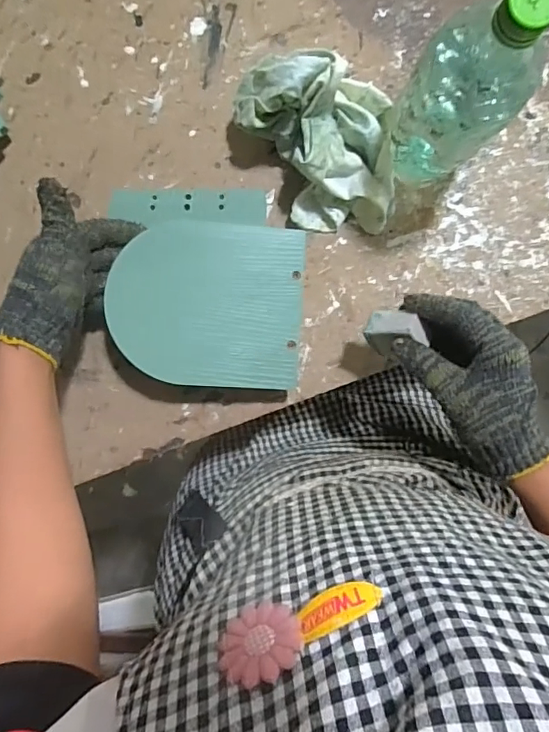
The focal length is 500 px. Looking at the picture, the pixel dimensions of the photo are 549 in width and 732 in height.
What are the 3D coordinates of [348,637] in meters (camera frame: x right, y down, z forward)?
(0.032, 0.117, 0.214)

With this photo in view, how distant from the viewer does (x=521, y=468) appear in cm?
37.2

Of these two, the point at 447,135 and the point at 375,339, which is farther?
the point at 375,339

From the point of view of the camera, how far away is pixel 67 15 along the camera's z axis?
473 millimetres

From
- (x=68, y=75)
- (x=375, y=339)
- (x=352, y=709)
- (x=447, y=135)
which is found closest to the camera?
(x=352, y=709)

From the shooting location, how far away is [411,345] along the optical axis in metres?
0.401

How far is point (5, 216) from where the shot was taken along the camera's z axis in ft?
1.592

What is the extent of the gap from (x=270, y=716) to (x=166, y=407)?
331 millimetres

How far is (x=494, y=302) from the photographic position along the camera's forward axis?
1.603ft

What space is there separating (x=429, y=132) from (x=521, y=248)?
0.587 feet

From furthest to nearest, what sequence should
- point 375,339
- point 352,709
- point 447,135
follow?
point 375,339 → point 447,135 → point 352,709

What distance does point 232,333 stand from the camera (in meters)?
0.464

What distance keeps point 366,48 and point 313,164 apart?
0.153 metres

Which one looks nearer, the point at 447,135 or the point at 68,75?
the point at 447,135

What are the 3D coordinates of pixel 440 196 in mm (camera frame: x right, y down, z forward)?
(163, -166, 487)

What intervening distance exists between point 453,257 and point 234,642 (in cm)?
40.0

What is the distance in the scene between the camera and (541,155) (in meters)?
0.485

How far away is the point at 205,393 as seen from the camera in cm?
49.7

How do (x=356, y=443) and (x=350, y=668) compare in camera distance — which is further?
(x=356, y=443)

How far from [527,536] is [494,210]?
12.86 inches

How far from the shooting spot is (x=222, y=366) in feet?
1.529

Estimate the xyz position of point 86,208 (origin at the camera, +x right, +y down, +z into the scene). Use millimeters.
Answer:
(-183, -153, 485)

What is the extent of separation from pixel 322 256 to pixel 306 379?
12.1cm
